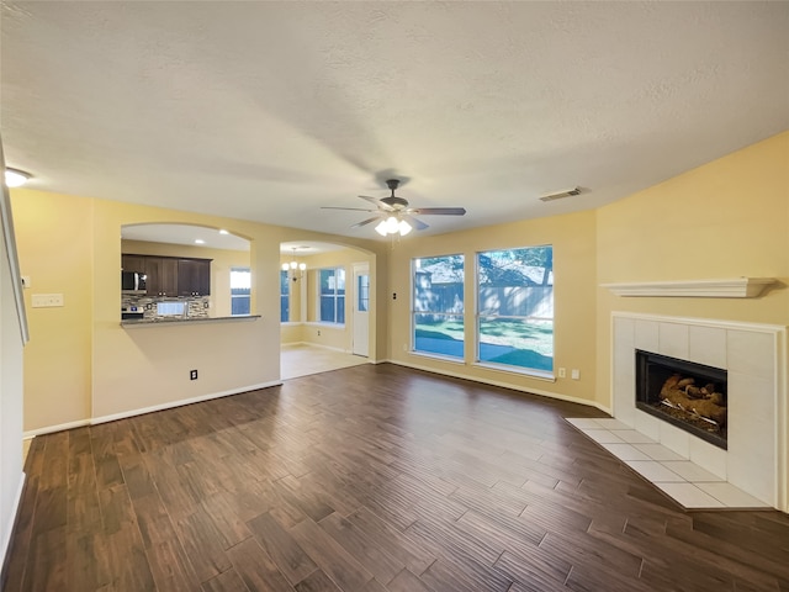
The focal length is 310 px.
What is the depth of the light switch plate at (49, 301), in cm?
326.4
